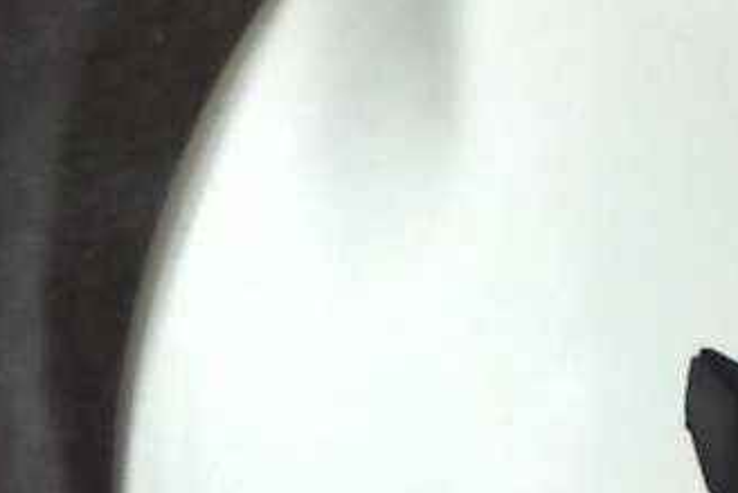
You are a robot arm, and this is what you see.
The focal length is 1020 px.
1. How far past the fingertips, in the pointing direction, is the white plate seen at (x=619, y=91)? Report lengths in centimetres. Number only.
7.6
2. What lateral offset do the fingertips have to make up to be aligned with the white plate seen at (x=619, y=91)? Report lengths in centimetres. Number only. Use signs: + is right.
5.6
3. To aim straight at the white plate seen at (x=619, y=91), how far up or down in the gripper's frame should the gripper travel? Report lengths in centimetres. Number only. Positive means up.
1.3
